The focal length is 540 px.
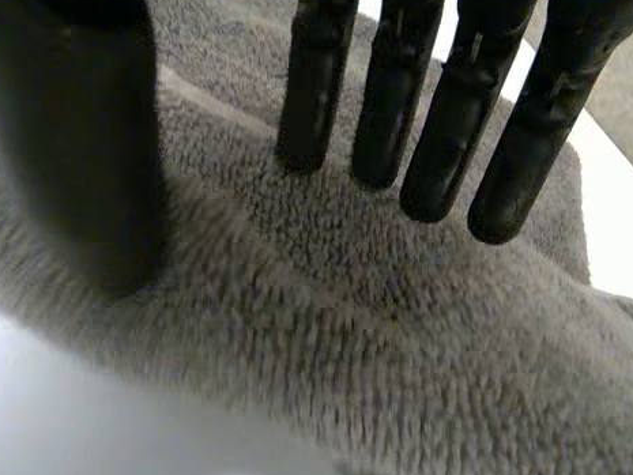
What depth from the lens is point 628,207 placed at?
42.8cm

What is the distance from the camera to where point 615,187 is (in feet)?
1.448

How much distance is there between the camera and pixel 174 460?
0.111 meters

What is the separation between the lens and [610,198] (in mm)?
421

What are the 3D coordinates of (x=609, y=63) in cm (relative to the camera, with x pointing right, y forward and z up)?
(29.1, 53.1, 17.3)

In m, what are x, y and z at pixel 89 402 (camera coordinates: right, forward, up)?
(-0.047, 0.110, -0.034)

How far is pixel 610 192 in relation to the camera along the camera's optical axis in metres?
0.428

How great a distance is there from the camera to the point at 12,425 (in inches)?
3.99

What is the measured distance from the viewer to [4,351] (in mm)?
108

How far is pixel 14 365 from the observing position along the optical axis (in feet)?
0.352

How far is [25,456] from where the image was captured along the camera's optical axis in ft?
0.326
